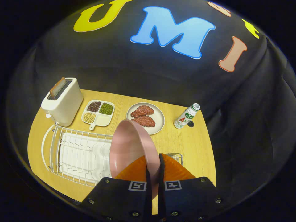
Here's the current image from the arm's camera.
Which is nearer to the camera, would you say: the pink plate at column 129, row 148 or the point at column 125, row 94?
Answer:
The pink plate at column 129, row 148
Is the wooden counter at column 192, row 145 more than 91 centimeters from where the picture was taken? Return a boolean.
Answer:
False
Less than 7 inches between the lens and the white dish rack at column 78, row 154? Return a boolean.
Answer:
False
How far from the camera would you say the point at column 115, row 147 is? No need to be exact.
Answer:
Roughly 24 centimeters
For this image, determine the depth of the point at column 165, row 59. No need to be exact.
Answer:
Roughly 44 centimeters
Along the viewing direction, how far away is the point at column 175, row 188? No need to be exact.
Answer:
Roughly 5 centimeters
